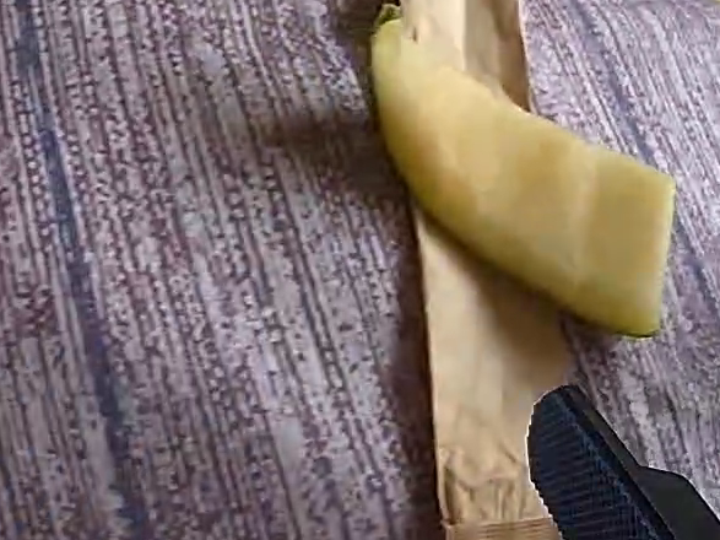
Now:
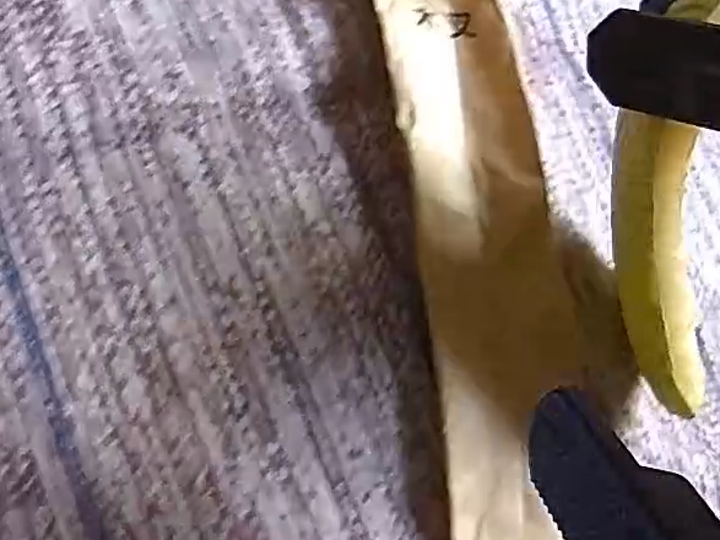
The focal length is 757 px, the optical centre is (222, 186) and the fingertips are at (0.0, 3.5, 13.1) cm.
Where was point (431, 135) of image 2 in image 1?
[434, 53]
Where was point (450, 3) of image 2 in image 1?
out of view
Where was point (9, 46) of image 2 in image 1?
out of view
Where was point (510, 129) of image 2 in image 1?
[510, 60]
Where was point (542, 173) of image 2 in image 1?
[540, 100]
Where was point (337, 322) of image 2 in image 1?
[337, 208]
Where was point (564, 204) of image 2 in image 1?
[564, 130]
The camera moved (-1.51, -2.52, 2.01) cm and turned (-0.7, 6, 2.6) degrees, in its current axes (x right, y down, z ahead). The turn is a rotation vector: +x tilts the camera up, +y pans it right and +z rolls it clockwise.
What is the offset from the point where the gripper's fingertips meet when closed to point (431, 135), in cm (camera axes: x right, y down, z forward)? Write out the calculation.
In image 1: (434, 53)
Lens distortion: small
With the camera's turn undone = (434, 53) rotated by (0.7, -6, -2.6) degrees = (345, 39)
Parallax in y = 39 - 135 = -96 px
Pixels from centre = 39 - 186 = -147 px
Depth = (focal length * move down - pixels from centre * move ahead) / parallax = (757 * (-2.52) - (-147) * 2.01) / (-96) = (-1907.64 - (-295.47)) / (-96) = -1612.17 / (-96) = 16.8 cm
Right of the camera = (x - centre x) * depth / focal length = (431 - 222) * 16.8 / 757 = 4.6 cm
Down from the camera = (y - centre y) * depth / focal length = (135 - 186) * 16.8 / 757 = -1.1 cm
From the fingertips = (right, down, depth) - fingertips = (4.6, -1.1, 16.8) - (0.0, 3.5, 13.1) = (4.6, -4.6, 3.7) cm
Between the fingers? no
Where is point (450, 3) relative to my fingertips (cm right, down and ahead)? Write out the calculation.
In image 1: out of view, so can't triangulate
Estimated depth: about 18.3 cm
Right of the camera: about 5.8 cm
Down from the camera: about -4.7 cm
From the fingertips = (right, down, depth) - fingertips = (5.8, -4.7, 18.3) - (0.0, 3.5, 13.1) = (5.8, -8.2, 5.2) cm
Between the fingers? no
